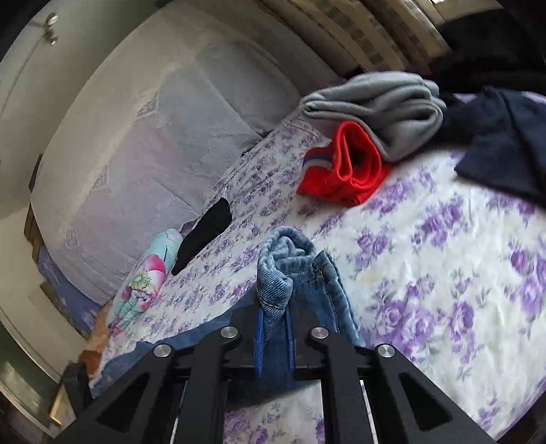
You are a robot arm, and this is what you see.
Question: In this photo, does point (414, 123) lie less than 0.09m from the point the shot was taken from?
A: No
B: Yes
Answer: A

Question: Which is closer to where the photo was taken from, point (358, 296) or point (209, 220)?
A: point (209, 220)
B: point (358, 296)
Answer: B

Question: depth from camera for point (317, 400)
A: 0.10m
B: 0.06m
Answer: A

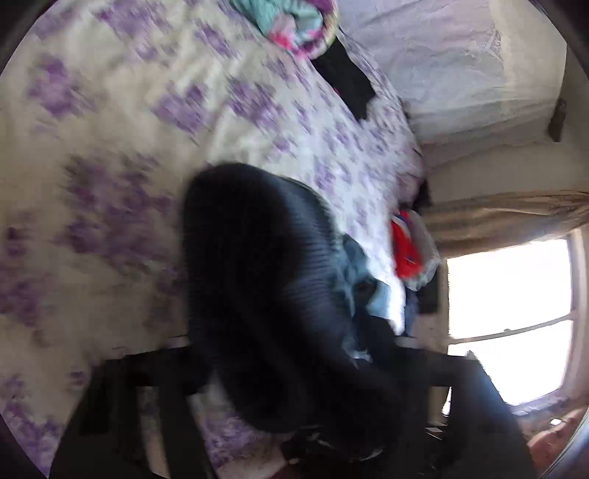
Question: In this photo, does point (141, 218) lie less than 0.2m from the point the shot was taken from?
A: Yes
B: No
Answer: A

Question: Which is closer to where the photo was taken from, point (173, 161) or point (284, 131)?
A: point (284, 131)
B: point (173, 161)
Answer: B

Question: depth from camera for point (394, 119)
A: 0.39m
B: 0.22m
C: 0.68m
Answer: C

